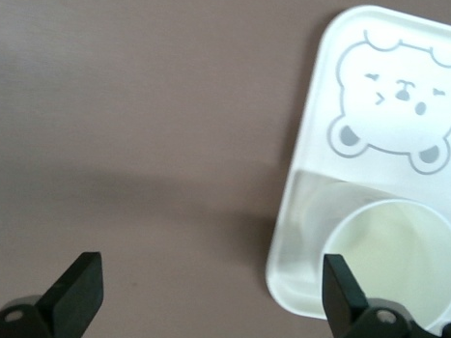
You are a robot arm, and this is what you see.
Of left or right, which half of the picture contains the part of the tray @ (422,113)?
right
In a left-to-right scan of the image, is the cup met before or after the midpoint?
after
